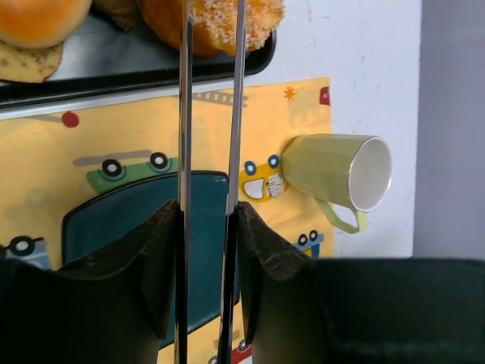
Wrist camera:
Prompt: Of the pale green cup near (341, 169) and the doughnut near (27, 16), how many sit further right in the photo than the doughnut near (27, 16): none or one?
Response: One.

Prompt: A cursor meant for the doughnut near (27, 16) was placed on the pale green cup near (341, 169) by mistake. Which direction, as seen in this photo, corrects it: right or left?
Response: Left.

